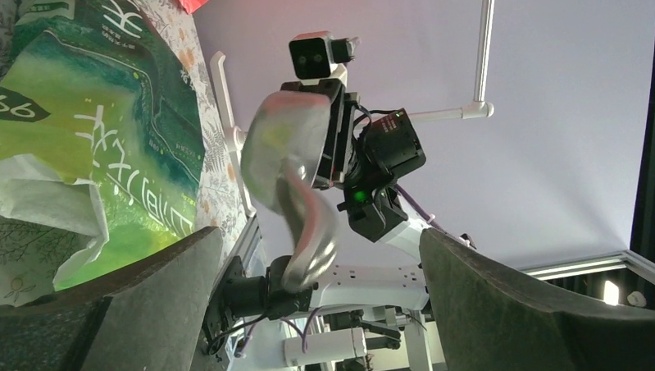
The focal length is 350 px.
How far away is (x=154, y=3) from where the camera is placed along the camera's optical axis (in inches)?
20.72

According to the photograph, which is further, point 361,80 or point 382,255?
point 382,255

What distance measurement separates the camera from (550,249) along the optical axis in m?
0.915

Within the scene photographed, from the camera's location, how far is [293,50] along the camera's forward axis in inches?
14.05

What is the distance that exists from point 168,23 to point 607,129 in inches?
37.17

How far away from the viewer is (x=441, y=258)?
0.401 feet

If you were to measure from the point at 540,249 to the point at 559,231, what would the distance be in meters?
0.066

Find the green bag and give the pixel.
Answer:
(99, 151)

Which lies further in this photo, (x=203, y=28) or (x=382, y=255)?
(x=382, y=255)

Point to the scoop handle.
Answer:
(308, 249)

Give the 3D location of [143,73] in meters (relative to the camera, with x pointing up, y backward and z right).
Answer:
(0.086, -0.270, -0.142)

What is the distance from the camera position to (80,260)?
0.229 meters

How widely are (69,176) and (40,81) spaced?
6.7 centimetres

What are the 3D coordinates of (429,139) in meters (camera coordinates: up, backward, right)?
(0.107, -0.820, 0.236)

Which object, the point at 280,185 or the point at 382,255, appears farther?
the point at 382,255

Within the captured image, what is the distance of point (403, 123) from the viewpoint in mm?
394

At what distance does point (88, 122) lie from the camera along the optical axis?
8.01 inches

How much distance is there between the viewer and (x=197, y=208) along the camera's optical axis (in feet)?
1.796

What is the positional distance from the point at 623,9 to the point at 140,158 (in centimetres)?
94.7
